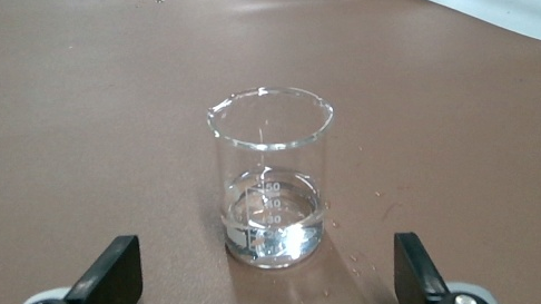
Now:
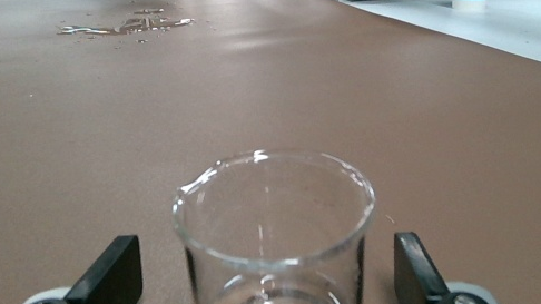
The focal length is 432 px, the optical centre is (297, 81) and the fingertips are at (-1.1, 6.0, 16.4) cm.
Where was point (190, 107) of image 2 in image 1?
[206, 60]
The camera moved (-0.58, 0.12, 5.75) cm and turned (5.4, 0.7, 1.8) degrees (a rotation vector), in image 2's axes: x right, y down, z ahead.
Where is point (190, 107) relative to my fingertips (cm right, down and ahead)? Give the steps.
Match in image 1: (206, 60)
Lens distortion: small
Corrected for the turn = (206, 60) rotated by (-5.4, -0.7, -1.8) degrees = (200, 104)
Disparity in x = 200 - 190 = 10 px
Pixels from centre = 200 - 297 = -97 px
Depth = (focal length · move right - pixels from centre · move ahead) / disparity = (432 · (-0.58) - (-97) · 5.75) / 10 = (-250.56 - (-557.75)) / 10 = 307.19 / 10 = 30.7 cm
Right of the camera = (x - centre x) · depth / focal length = (190 - 297) · 30.7 / 432 = -7.6 cm
Down from the camera = (y - centre y) · depth / focal length = (107 - 81) · 30.7 / 432 = 1.8 cm
Offset = (right, down, depth) - fingertips = (-7.6, 1.8, 30.7) - (-1.1, 6.0, 16.4) = (-6.5, -4.2, 14.3) cm
Is that point where the fingertips would close? no
